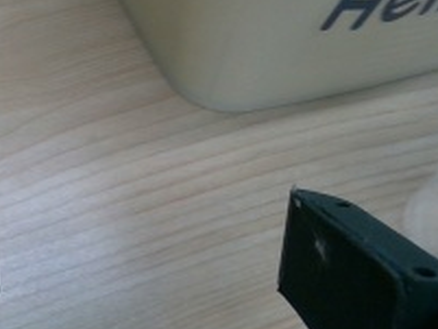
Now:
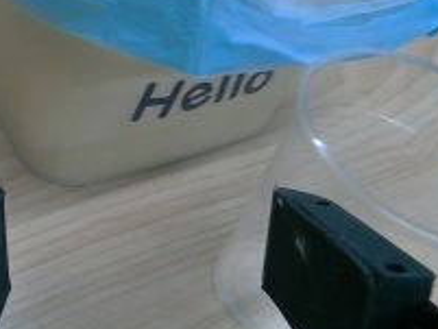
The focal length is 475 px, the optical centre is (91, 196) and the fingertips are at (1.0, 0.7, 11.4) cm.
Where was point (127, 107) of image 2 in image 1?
[322, 10]
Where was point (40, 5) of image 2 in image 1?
out of view
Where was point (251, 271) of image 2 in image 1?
out of view
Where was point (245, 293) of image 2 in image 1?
out of view
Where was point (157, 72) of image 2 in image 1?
out of view
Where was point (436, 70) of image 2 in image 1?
out of view
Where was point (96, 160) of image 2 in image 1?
[266, 79]
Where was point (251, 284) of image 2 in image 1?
out of view
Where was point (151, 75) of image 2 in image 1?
out of view
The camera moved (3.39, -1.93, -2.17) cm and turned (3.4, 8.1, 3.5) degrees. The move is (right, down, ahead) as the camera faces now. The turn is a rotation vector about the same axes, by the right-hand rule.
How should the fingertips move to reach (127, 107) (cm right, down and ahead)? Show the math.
In image 1: (322, 10)
Lens distortion: small
Without the rotation = (322, 10) rotated by (-3.4, -8.1, -3.5) degrees = (230, 40)
Parallax in x = 230 − 127 = 103 px
Pixels from centre = 230 − 91 = 139 px
Depth = (focal length × move right − pixels from centre × move ahead) ÷ parallax = (475 × 3.39 − 139 × (-2.17)) ÷ 103 = (1610.25 − (-301.63)) ÷ 103 = 1911.88 ÷ 103 = 18.6 cm
Right of the camera = (x − centre x) × depth ÷ focal length = (127 − 91) × 18.6 ÷ 475 = 1.4 cm
Down from the camera = (y − centre y) × depth ÷ focal length = (107 − 196) × 18.6 ÷ 475 = -3.5 cm
Offset = (right, down, depth) − fingertips = (1.4, -3.5, 18.6) − (1.0, 0.7, 11.4) = (0.4, -4.2, 7.2) cm
Between the fingers? no
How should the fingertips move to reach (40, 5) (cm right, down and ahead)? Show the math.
In image 1: out of view, so can't triangulate
Depth by eye ≈ 12.2 cm
Right of the camera = (x − centre x) × depth ÷ focal length = (40 − 91) × 12.2 ÷ 475 = -1.3 cm
Down from the camera = (y − centre y) × depth ÷ focal length = (5 − 196) × 12.2 ÷ 475 = -4.9 cm
Offset = (right, down, depth) − fingertips = (-1.3, -4.9, 12.2) − (1.0, 0.7, 11.4) = (-2.3, -5.6, 0.8) cm
Between the fingers? no
